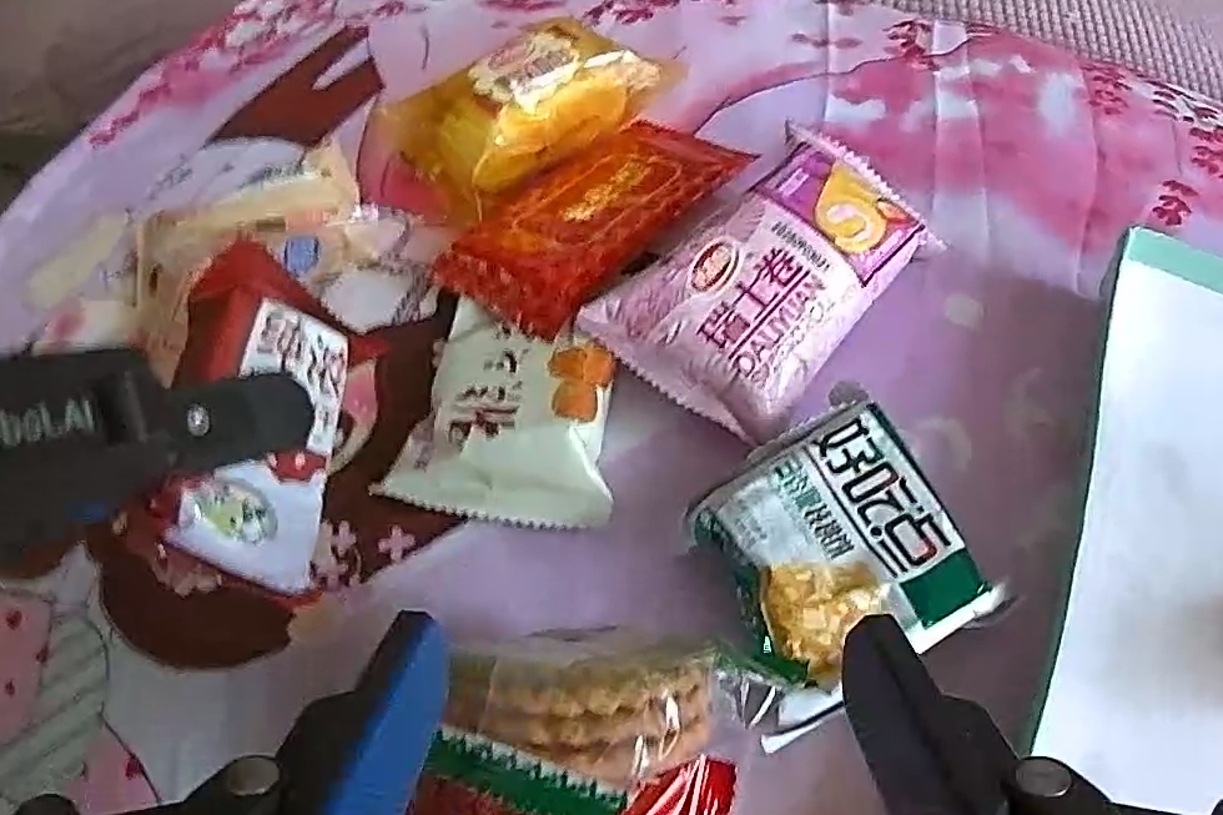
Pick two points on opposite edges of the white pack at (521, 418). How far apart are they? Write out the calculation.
Actual span ≈ 5.6 cm
Edge pixels: (486, 522), (548, 340)
Span in pixels = sqrt((548 - 486)^2 + (522 - 340)^2) = 192 px
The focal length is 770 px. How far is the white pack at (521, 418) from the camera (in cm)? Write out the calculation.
Depth = focal length * actual span / span in pixels = 770 * 5.6 / 192 = 22.5 cm
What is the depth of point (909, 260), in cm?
22.6
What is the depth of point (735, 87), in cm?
30.7
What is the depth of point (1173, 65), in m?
0.30
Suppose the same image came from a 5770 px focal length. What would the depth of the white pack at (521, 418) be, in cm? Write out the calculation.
Depth = focal length * actual span / span in pixels = 5770 * 5.6 / 192 = 168.3 cm
